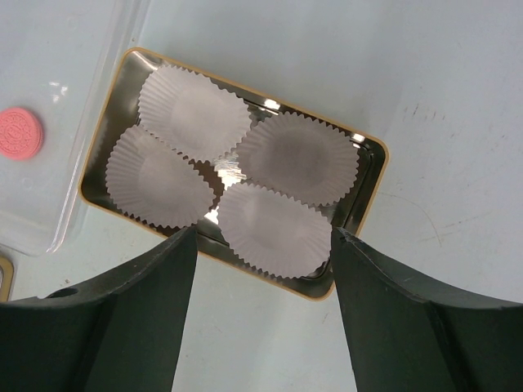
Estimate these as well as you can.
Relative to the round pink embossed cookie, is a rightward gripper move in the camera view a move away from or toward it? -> away from
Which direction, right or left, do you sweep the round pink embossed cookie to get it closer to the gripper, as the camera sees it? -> right
